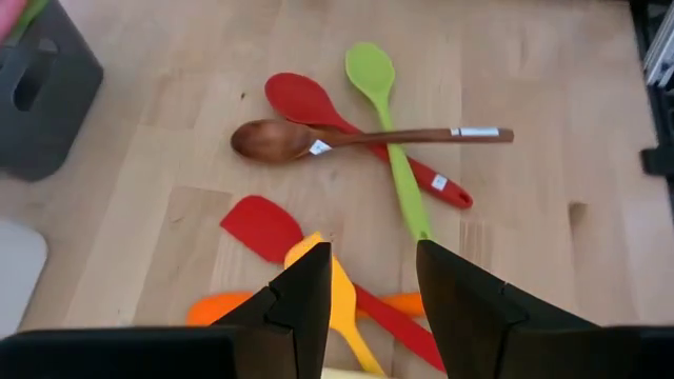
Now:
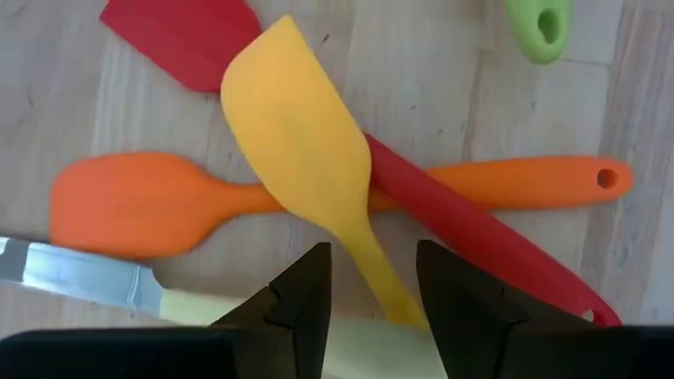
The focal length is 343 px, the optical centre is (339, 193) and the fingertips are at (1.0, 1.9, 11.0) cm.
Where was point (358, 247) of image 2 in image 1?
[352, 338]
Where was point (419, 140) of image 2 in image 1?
[376, 283]
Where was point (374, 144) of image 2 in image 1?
[356, 287]
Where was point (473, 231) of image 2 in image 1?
[404, 327]
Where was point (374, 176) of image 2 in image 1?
[357, 303]
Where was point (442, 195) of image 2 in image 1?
[389, 310]
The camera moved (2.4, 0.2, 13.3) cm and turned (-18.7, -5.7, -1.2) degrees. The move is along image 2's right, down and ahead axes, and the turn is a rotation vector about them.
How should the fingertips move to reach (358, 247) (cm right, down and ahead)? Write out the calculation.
Same point in image 1: (352, 338)
Lens distortion: small
With the camera's turn undone = (352, 338) rotated by (18.7, 5.7, 1.2) degrees = (383, 219)
Disparity in y = 219 - 247 = -28 px
Pixels from centre = 219 - 193 = 26 px
Depth = (focal length · move down - pixels from centre · move ahead) / disparity = (343 · 0.2 - 26 · 13.3) / (-28) = (68.6 - 345.8) / (-28) = -277.2 / (-28) = 9.9 cm
Right of the camera = (x - centre x) · depth / focal length = (358 - 339) · 9.9 / 343 = 0.5 cm
Down from the camera = (y - centre y) · depth / focal length = (247 - 193) · 9.9 / 343 = 1.6 cm
Offset = (right, down, depth) - fingertips = (0.5, 1.6, 9.9) - (1.0, 1.9, 11.0) = (-0.5, -0.3, -1.1) cm
Between the fingers? yes
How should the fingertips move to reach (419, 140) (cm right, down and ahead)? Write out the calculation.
Same point in image 1: (376, 283)
Lens distortion: small
With the camera's turn undone = (376, 283) rotated by (18.7, 5.7, 1.2) degrees = (409, 171)
Disparity in y = 171 - 140 = 31 px
Pixels from centre = 171 - 193 = -22 px
Depth = (focal length · move down - pixels from centre · move ahead) / disparity = (343 · 0.2 - (-22) · 13.3) / 31 = (68.6 - (-292.6)) / 31 = 361.2 / 31 = 11.7 cm
Right of the camera = (x - centre x) · depth / focal length = (419 - 339) · 11.7 / 343 = 2.7 cm
Down from the camera = (y - centre y) · depth / focal length = (140 - 193) · 11.7 / 343 = -1.8 cm
Offset = (right, down, depth) - fingertips = (2.7, -1.8, 11.7) - (1.0, 1.9, 11.0) = (1.7, -3.7, 0.7) cm
Between the fingers? no
